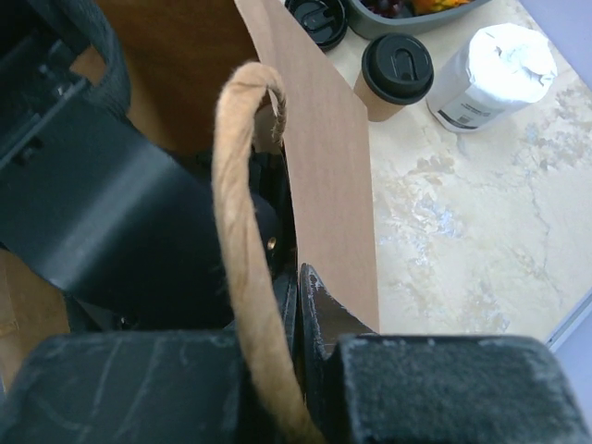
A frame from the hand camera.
What distance is the spot at pixel (229,195) from the camera at?
Answer:
7.2 cm
how about the spot at pixel (154,68), is it farther than 12 cm from the camera
Answer:
yes
What depth would a depth sensor at the camera report for the spot at pixel (353,325)?
Answer:
8.4 cm
How far back from the lens is the spot at pixel (523,106)?
Answer:
44.8 cm
Find the distance between the spot at pixel (176,215) and the camera.
Answer:
8.2 cm
